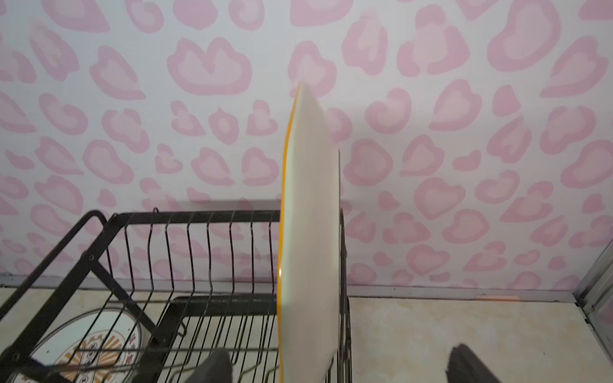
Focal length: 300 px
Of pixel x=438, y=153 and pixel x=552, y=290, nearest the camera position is pixel x=438, y=153.
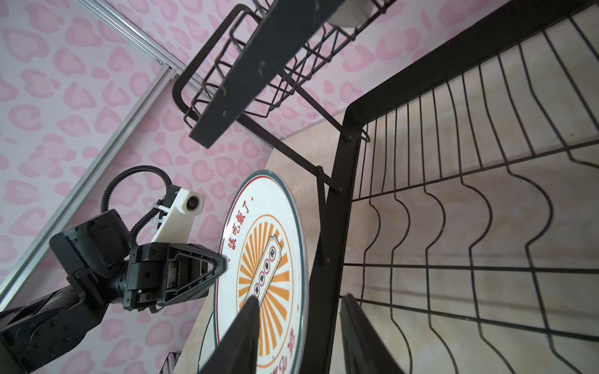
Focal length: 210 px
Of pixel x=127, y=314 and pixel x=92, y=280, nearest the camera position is pixel x=92, y=280.
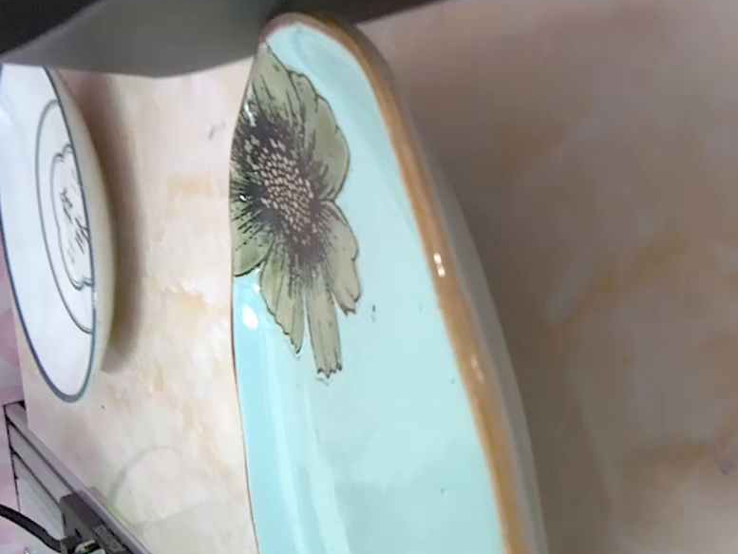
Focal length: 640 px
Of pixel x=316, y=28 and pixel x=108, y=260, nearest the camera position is pixel x=316, y=28.
